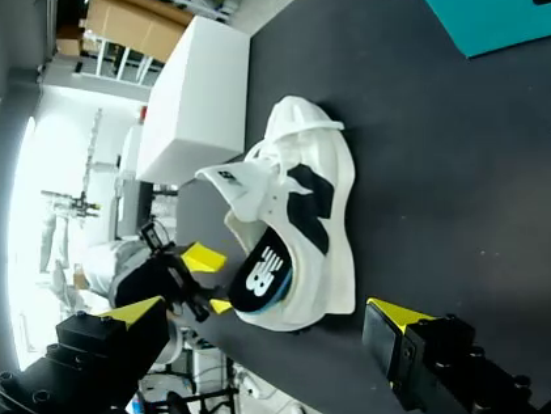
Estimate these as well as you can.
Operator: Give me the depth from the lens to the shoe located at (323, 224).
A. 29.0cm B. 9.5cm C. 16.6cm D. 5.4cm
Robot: A.
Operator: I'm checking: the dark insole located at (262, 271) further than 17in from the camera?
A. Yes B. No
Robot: B.
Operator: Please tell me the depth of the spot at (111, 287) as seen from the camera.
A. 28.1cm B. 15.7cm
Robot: A.
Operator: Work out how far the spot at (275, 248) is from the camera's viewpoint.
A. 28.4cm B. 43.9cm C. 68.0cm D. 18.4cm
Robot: A.
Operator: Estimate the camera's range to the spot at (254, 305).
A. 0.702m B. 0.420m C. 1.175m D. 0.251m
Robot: D.
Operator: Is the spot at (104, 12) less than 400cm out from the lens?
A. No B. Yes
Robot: B.
